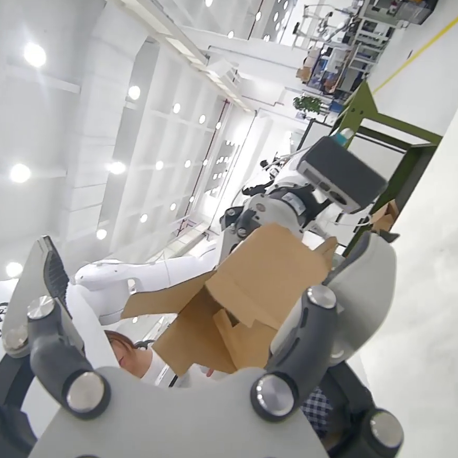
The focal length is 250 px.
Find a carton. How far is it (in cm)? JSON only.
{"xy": [279, 265], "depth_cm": 20.6}
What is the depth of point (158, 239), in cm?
686.5
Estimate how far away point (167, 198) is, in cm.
666.5
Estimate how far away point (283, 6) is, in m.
5.88
